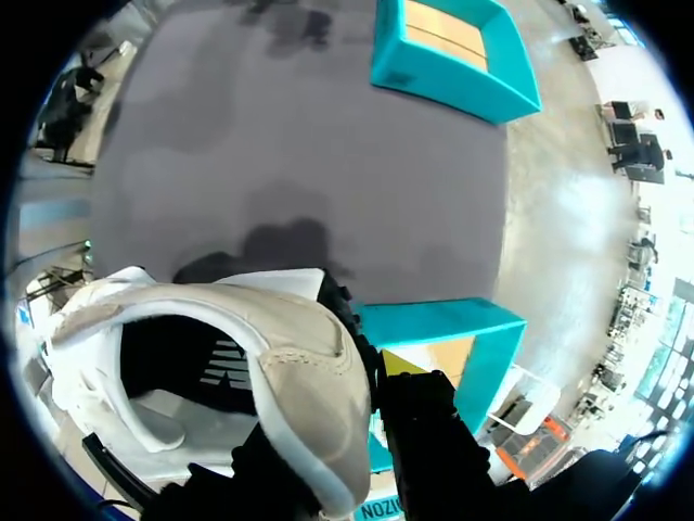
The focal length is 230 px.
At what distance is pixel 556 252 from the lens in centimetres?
166.2

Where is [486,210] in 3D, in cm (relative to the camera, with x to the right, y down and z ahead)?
(26.4, -12.1, 42.6)

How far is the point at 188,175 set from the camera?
28.1cm

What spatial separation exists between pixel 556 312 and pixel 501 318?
257.4 cm

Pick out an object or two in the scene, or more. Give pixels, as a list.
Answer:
- heel collar (283, 358)

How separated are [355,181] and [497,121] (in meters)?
0.35

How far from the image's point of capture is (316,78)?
29.3 cm

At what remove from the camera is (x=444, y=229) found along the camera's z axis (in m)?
0.41

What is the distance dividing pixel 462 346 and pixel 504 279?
52.76 inches

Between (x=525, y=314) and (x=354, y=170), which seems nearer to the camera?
(x=354, y=170)

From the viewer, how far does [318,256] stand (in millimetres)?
369

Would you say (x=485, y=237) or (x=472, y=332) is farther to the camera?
(x=485, y=237)

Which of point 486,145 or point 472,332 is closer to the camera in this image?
point 472,332

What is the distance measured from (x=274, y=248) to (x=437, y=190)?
30.4cm

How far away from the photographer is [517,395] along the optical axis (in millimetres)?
2140

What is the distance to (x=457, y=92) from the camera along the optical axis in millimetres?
293

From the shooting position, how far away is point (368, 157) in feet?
1.15

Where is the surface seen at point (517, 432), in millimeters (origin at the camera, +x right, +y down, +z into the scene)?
(1136, 1209, 1037)
